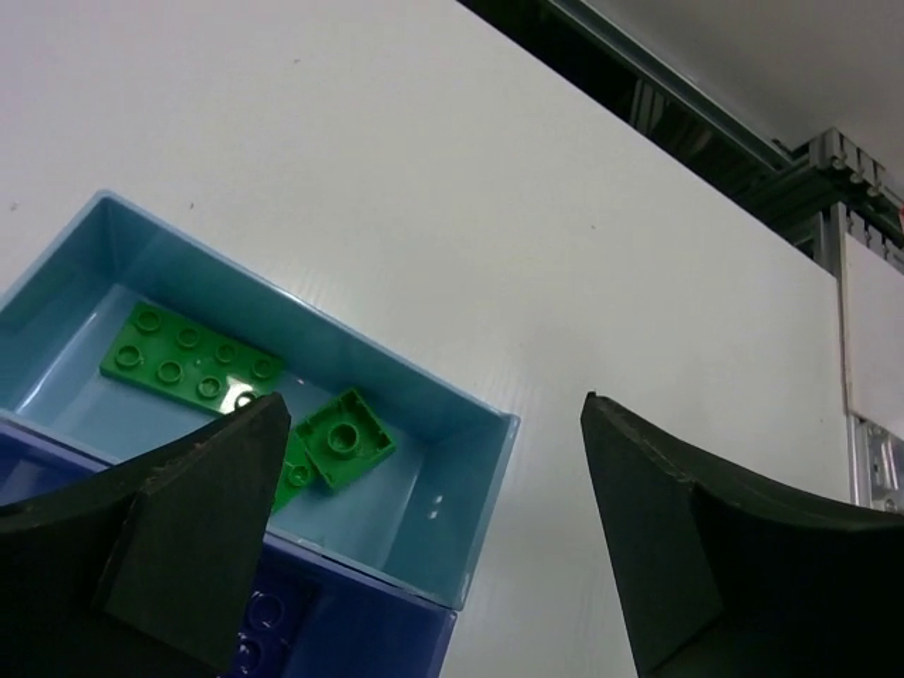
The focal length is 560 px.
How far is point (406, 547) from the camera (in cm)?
23.7
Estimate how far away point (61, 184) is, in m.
0.235
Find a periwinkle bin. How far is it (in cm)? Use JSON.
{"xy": [406, 523], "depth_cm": 25.0}
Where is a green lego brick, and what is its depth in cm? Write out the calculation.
Position in the image: (164, 353)
Opposite edges: (179, 400), (205, 328)
Size in the image = √((205 - 179)² + (400 - 328)²) = 77 px
Actual size ≈ 3.1 cm
Depth = focal length · actual size / size in the image = 560 · 3.1 / 77 = 22.5 cm
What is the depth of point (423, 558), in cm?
21.8
